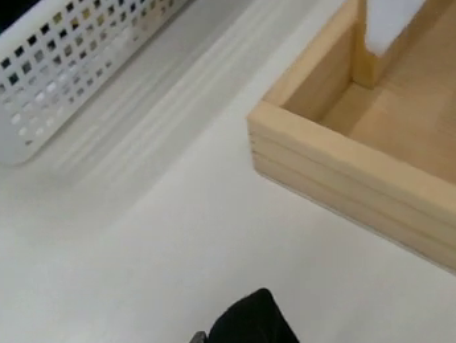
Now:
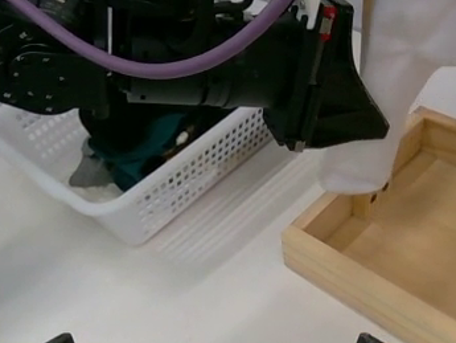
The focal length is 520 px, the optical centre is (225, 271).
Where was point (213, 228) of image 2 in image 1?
[137, 124]
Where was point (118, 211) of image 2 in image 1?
out of view
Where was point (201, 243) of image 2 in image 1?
[120, 149]
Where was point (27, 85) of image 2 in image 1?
moved
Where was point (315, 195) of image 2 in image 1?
[289, 57]
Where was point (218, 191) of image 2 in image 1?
[139, 66]
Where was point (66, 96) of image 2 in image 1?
moved
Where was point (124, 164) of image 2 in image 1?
out of view
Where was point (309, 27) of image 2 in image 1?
out of view
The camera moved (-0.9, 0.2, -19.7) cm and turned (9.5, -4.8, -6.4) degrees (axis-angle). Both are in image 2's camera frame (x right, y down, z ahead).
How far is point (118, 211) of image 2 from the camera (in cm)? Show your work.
In image 1: out of view, so can't triangulate
Depth by eye ≈ 48.7 cm
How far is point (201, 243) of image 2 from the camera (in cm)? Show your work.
In image 1: (120, 149)
Lens distortion: small
With the camera's turn undone = (120, 149) rotated by (-9.5, 4.8, 6.4) degrees = (176, 230)
Disparity in x = 176 - 201 = -25 px
Pixels from centre = 176 - 225 = -49 px
Depth = (focal length * move right - pixels from centre * move ahead) / disparity = (520 * (-0.9) - (-49) * (-19.7)) / (-25) = (-468 - 965.3) / (-25) = -1433.3 / (-25) = 57.3 cm
